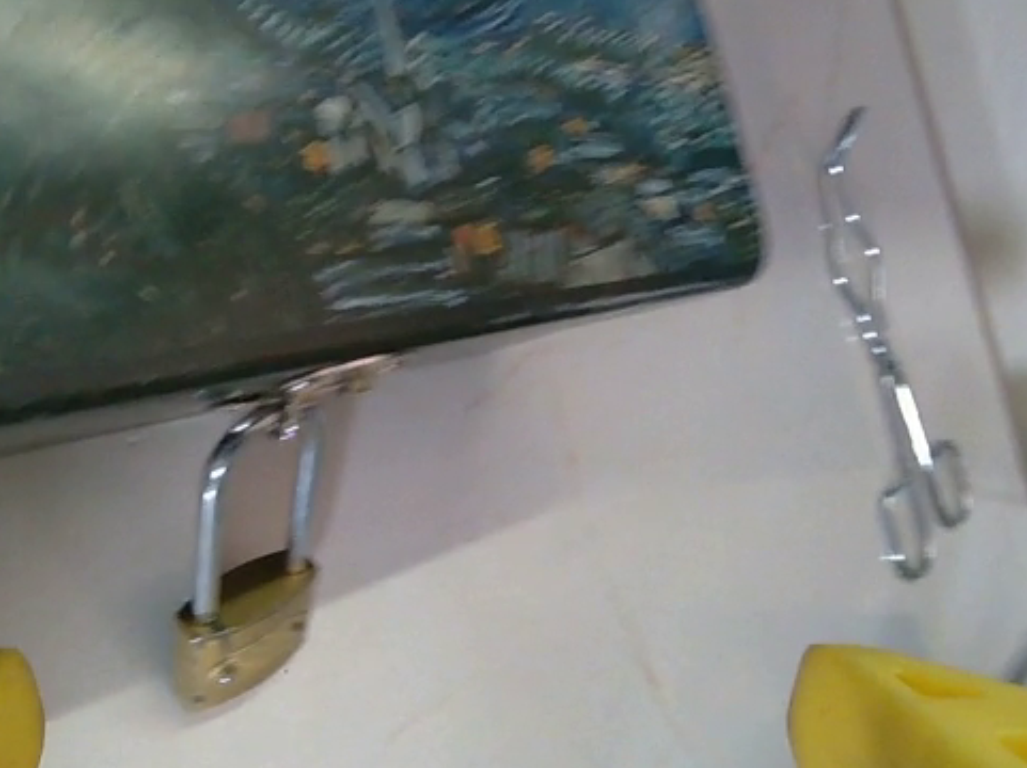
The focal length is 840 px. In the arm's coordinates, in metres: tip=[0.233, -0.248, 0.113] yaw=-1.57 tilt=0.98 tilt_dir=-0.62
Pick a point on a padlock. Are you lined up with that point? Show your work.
Padlock: pixel (244, 626)
Spot straight below the gripper: (95, 665)
Gap right in the image ≈ 0.019 m
Gap up in the image ≈ 0.008 m
Image right, in the arm's axes = (cos(yaw), sin(yaw)) = (cos(-1.57), sin(-1.57)) = (0.001, -1.000)
Image up, in the arm's axes = (-sin(yaw), cos(yaw)) = (1.000, 0.001)
Move = gap right · image right + gap up · image up = 0.019 · (0.001, -1.000) + 0.008 · (1.000, 0.001) = (0.008, -0.019) m
Goal = tip + move = (0.233, -0.248) + (0.008, -0.019) = (0.241, -0.267) m
Length of the move = √(0.008² + (-0.019)²) = 0.021 m
Lined up (within 0.02 m)? 0.021 ≥ 0.02, so no
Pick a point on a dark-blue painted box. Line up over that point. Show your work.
Dark-blue painted box: pixel (208, 146)
Spot straight below the gripper: (95, 665)
Gap right in the image ≈ -0.025 m (measured in the arm's xy plane; from this camera angle, the point appears right of the landing spot)
Gap up in the image ≈ 0.064 m
Image right, in the arm's axes = (cos(yaw), sin(yaw)) = (cos(-1.57), sin(-1.57)) = (0.001, -1.000)
Image up, in the arm's axes = (-sin(yaw), cos(yaw)) = (1.000, 0.001)
Move = gap right · image right + gap up · image up = -0.025 · (0.001, -1.000) + 0.064 · (1.000, 0.001) = (0.064, 0.025) m
Goal = tip + move = (0.233, -0.248) + (0.064, 0.025) = (0.297, -0.223) m
Length of the move = √(0.064² + 0.025²) = 0.069 m
Already lined up (within 0.02 m)? 0.069 ≥ 0.02, so no
